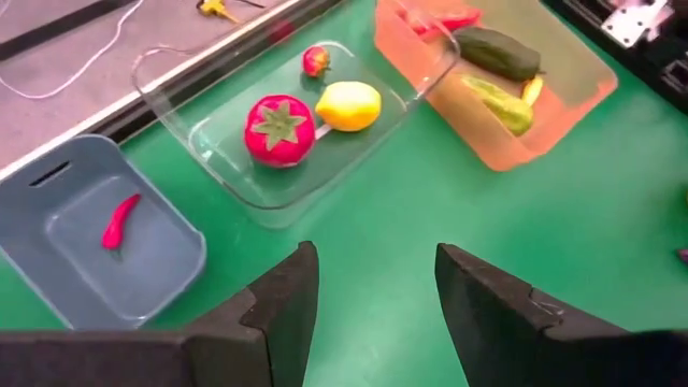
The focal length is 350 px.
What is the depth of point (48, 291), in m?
0.242
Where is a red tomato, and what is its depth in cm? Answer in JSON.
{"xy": [280, 128], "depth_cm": 30.5}
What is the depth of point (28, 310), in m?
0.282
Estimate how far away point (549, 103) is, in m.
0.464
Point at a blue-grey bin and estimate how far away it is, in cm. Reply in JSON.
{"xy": [101, 232], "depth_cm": 30.7}
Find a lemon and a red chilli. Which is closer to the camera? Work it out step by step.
Lemon: pixel (348, 105), depth ≈ 35.1 cm
Red chilli: pixel (118, 219), depth ≈ 30.7 cm
Comparison: 30.7 < 35.1
Closer to the camera: red chilli
